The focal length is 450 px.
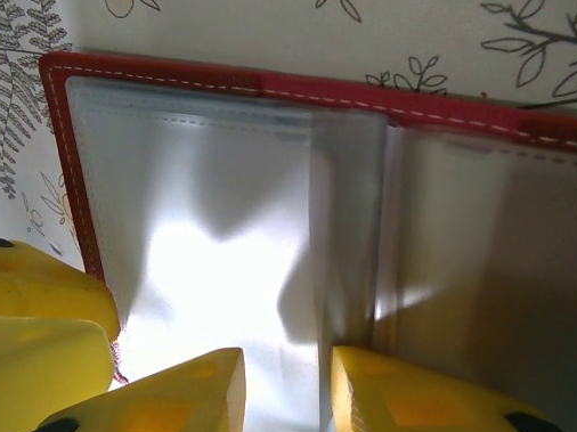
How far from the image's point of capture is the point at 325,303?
86mm

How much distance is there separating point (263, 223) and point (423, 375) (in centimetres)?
3.9

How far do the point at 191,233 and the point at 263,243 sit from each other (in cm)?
2.0

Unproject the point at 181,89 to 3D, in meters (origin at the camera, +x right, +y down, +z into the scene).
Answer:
(-0.021, -0.025, 0.088)

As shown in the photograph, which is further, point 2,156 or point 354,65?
point 2,156

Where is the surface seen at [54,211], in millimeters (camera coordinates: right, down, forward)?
(-74, -1, 139)

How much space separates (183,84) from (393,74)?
0.138 ft

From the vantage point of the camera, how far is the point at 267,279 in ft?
0.308

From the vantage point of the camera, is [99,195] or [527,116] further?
[99,195]

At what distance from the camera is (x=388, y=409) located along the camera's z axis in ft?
0.220

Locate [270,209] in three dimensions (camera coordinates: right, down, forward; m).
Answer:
(-0.003, -0.001, 0.085)

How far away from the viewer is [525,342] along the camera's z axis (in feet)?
0.232

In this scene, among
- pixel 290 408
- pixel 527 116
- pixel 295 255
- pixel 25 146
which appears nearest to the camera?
pixel 527 116

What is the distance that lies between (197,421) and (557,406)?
0.057m

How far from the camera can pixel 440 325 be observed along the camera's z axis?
7.8 cm

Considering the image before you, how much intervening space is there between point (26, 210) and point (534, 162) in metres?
0.150

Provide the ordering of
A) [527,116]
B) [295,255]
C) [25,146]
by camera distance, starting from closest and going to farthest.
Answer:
[527,116] < [295,255] < [25,146]

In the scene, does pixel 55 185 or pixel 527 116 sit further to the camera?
pixel 55 185

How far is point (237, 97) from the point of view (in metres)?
0.081

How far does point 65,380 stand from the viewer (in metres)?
0.087

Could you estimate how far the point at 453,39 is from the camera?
6.2 centimetres

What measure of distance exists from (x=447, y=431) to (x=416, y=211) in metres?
0.032

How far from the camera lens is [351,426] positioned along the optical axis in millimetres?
74
